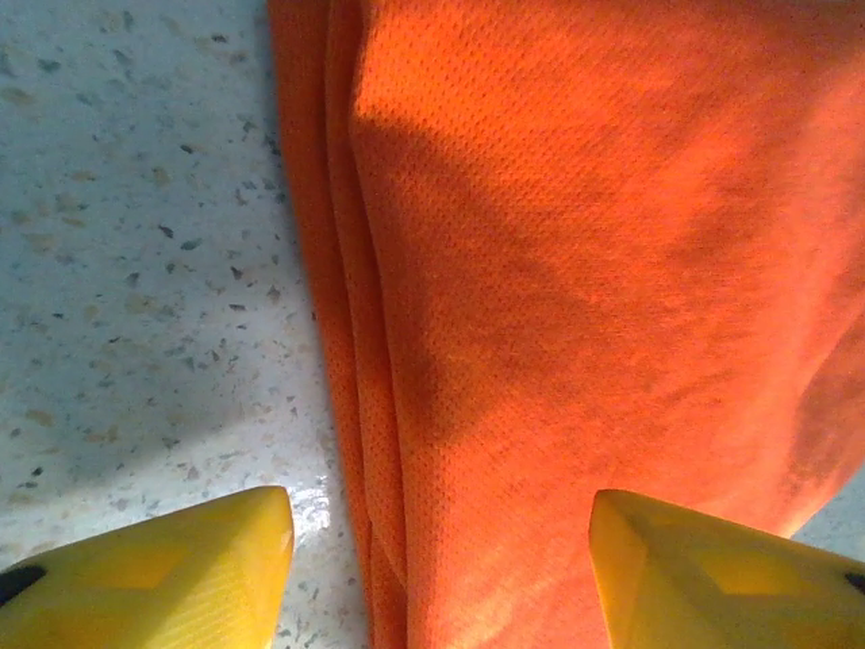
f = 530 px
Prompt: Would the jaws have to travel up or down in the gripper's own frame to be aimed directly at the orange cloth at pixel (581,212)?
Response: Up.

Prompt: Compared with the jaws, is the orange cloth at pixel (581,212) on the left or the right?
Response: Right.

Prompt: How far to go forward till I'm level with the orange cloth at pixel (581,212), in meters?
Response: ~0.041 m.

